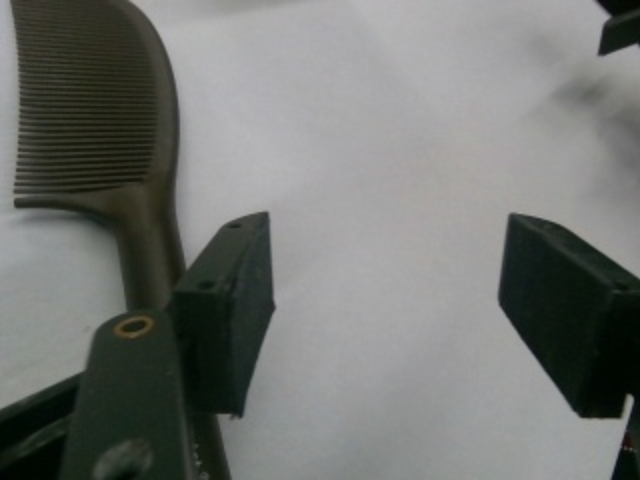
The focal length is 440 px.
Query: Depth of the point at column 221, row 257 from the viewer, in cm? Reply in plain English.
Result: The distance from the camera to the point at column 221, row 257 is 8.5 cm.
Query: Where along the depth axis is the point at column 395, row 91, counting from the camera, in cm? Reply in plain English.
Result: Judging by eye, the point at column 395, row 91 is 24.9 cm from the camera.
Query: Say how far the point at column 77, row 139 is from the point at column 473, row 289. Use cm. Reply in plain English.
Result: distance from the point at column 77, row 139 to the point at column 473, row 289 is roughly 17.6 cm
